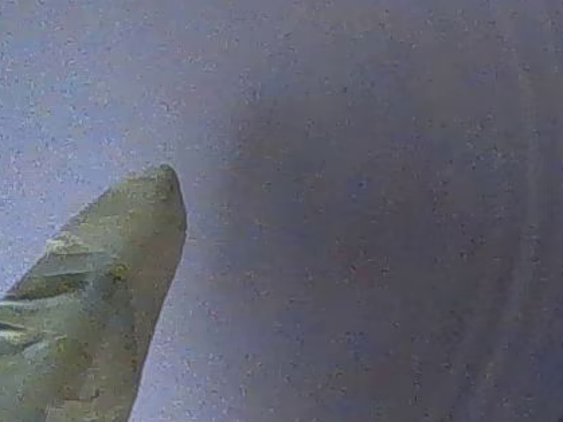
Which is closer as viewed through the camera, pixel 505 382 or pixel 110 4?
pixel 505 382

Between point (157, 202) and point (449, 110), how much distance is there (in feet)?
0.20

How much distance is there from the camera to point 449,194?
0.499 ft

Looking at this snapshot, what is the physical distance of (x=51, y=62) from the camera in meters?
0.18

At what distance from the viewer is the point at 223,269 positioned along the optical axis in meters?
0.16

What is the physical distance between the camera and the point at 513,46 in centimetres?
15.3

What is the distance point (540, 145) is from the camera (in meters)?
0.14

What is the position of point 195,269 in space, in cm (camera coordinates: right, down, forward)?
(-1.5, 1.1, 16.0)

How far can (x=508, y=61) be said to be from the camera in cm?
15.3

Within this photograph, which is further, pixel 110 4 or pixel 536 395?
pixel 110 4

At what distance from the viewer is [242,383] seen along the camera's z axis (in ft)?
0.49

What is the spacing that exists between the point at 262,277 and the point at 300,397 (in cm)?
2.3

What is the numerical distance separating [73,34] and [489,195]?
9.2 cm

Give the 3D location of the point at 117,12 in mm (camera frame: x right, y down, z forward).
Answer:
(-32, -40, 185)

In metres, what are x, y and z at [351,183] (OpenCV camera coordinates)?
(0.013, -0.005, 0.159)

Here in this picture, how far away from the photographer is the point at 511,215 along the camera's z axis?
0.14 meters

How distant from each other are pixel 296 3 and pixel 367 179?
4.2cm

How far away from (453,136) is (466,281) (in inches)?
1.09

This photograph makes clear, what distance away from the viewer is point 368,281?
15.1 centimetres

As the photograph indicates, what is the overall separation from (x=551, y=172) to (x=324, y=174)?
0.04m
